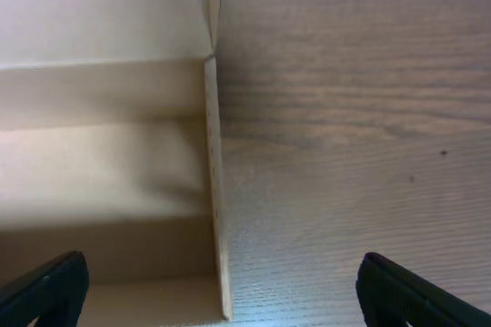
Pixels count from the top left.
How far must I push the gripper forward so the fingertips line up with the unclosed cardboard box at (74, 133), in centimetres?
16.3 cm.
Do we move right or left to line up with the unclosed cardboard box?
Left.
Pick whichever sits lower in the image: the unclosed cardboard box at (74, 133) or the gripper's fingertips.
The gripper's fingertips.
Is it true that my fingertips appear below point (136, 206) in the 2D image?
Yes.
